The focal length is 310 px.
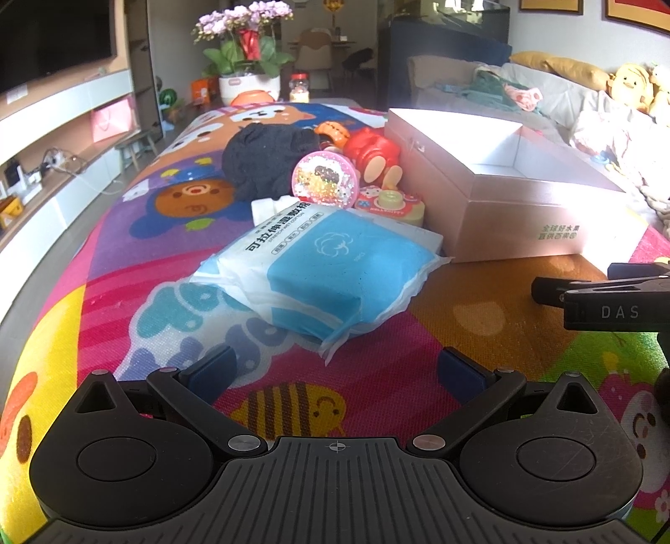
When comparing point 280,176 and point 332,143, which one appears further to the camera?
point 332,143

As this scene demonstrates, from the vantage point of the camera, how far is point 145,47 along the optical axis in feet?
5.666

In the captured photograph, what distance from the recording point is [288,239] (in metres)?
0.152

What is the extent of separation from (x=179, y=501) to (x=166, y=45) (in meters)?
3.704

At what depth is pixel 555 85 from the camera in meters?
1.139

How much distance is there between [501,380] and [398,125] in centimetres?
25.3

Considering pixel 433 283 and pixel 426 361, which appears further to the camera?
pixel 433 283

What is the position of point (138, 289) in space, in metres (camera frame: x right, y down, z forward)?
(-0.130, 0.009, 0.178)

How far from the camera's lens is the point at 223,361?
12.0 cm

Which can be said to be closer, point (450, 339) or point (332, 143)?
point (450, 339)

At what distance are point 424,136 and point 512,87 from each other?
5.442ft

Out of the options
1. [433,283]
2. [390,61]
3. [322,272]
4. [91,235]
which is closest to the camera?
[322,272]

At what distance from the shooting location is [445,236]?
0.679 ft

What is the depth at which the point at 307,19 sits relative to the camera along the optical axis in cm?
389.4

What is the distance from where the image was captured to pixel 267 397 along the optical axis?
0.135m

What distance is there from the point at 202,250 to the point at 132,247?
0.064 metres

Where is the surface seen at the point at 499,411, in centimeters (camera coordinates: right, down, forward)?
(4.4, 3.7, 7.1)

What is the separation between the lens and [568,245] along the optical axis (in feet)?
0.695

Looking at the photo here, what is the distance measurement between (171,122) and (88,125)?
1115 mm

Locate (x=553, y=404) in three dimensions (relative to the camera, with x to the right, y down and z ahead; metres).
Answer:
(0.060, 0.035, 0.066)

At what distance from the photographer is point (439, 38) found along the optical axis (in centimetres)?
159.1

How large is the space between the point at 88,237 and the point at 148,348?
7.52 inches

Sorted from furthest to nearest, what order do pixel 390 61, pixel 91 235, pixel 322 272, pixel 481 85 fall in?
1. pixel 390 61
2. pixel 481 85
3. pixel 91 235
4. pixel 322 272
